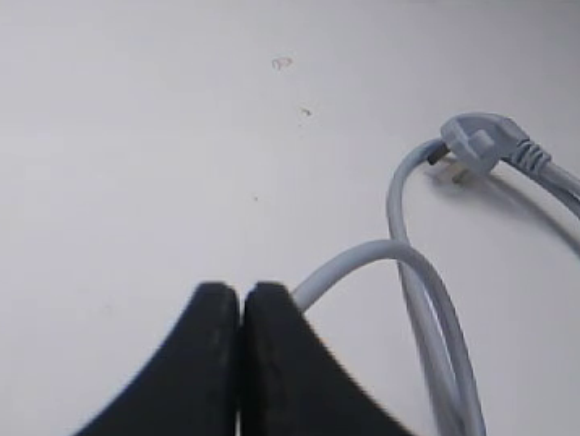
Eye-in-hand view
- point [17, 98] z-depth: 20 inches
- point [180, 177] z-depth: 18 inches
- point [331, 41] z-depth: 24 inches
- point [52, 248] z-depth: 16 inches
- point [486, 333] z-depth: 15 inches
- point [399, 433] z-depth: 3 inches
